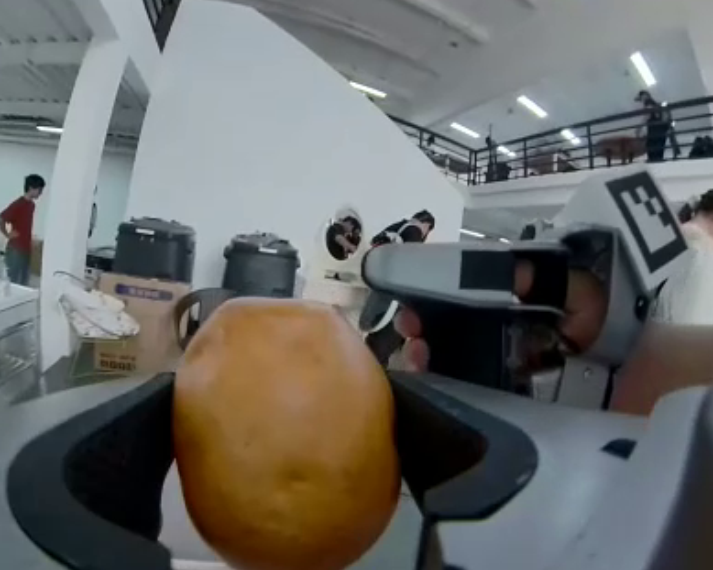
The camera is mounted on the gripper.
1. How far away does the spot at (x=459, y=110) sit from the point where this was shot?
631.5 cm
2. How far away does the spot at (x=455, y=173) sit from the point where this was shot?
564.3 cm
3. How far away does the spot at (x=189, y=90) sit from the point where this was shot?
179.2 cm
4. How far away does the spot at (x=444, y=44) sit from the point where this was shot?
472.3 cm
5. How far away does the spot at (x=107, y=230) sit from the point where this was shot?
340.1 cm
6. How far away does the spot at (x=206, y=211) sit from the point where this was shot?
211.2 cm
